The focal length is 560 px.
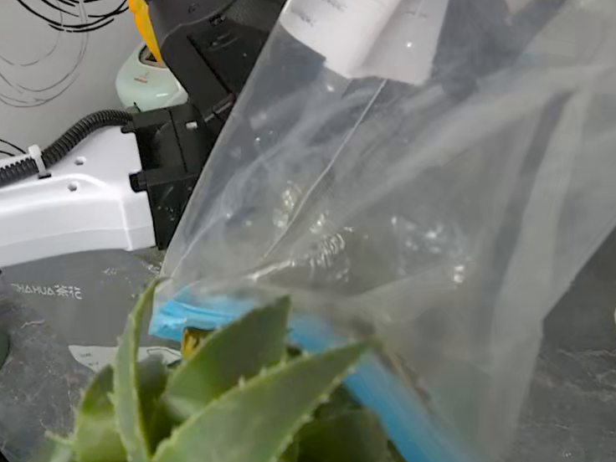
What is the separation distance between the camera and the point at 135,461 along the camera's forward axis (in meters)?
0.086

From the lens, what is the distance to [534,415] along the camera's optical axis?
1.819ft

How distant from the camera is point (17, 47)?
0.787 meters

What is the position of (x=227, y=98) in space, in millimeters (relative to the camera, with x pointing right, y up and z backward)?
(-46, 67, -301)

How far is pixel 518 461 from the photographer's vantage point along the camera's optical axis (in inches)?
21.11

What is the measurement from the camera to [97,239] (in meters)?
0.329

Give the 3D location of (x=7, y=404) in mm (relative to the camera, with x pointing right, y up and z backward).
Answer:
(-388, -209, -671)

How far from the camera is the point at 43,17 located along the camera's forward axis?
0.809 m

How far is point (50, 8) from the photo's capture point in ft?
2.665

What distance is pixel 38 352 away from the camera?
2.317ft

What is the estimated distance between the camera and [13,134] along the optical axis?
821 mm
